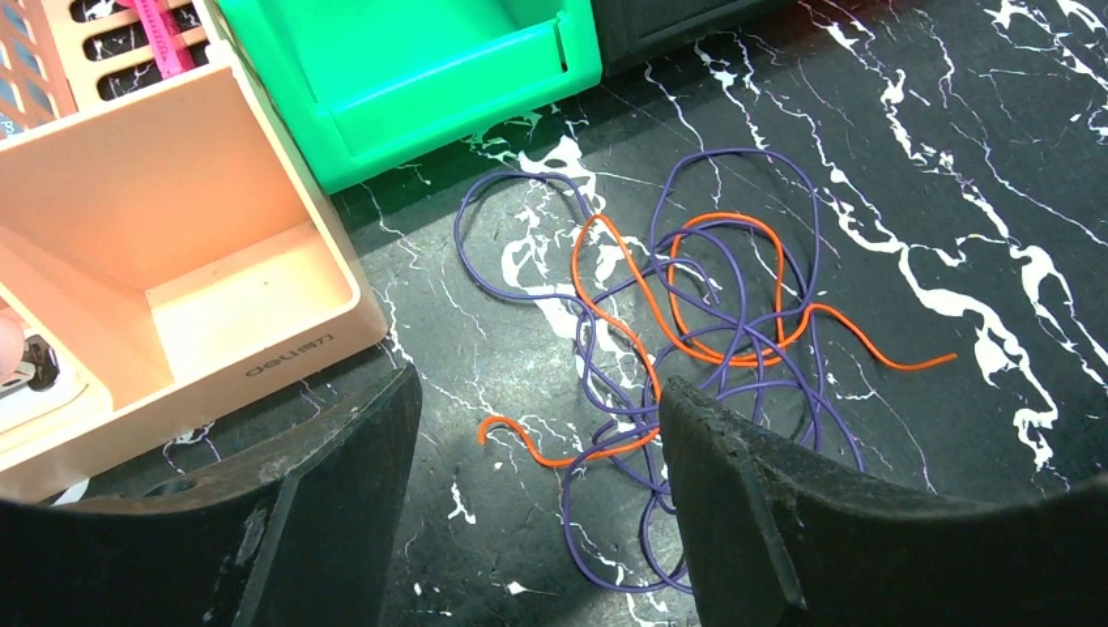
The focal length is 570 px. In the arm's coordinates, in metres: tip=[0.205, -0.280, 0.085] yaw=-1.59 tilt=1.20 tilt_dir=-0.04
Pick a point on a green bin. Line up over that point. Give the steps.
Green bin: pixel (444, 62)
Where the gripper would land: (528, 424)
Gap right in the picture ≈ -0.033 m
Gap up in the picture ≈ 0.125 m
Picture right, in the arm's axes = (cos(yaw), sin(yaw)) = (cos(-1.59), sin(-1.59)) = (-0.019, -1.000)
Picture up, in the arm's axes = (-sin(yaw), cos(yaw)) = (1.000, -0.019)
Move = gap right × picture right + gap up × picture up = -0.033 × (-0.019, -1.000) + 0.125 × (1.000, -0.019) = (0.126, 0.031) m
New position = tip + move = (0.205, -0.280) + (0.126, 0.031) = (0.331, -0.249) m
Distance to move = √(0.126² + 0.031²) = 0.130 m
Lined up to begin with (within 0.02 m)? 0.130 ≥ 0.02, so no
